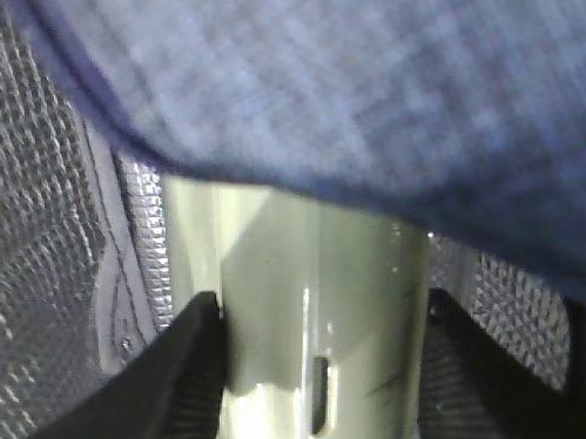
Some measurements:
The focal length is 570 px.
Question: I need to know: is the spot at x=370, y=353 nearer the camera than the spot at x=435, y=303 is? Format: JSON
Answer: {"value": true}

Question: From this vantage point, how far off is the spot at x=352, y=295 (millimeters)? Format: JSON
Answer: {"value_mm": 84}

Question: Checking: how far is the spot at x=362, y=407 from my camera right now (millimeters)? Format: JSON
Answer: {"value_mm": 91}

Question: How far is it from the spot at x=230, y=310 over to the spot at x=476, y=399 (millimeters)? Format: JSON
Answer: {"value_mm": 42}

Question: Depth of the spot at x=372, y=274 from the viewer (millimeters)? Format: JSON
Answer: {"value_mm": 85}

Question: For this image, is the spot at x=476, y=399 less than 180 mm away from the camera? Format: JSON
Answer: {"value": true}

